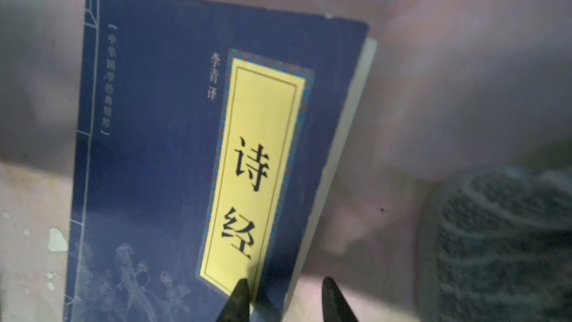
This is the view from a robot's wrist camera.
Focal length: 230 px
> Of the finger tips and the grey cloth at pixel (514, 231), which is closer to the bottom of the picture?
The finger tips.
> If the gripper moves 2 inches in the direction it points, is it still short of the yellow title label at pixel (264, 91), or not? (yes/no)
No.
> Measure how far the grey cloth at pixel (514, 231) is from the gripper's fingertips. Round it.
About 3 inches.
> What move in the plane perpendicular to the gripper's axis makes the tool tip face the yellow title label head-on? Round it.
Left: 0 inches / up: 3 inches.
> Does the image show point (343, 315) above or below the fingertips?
Below.
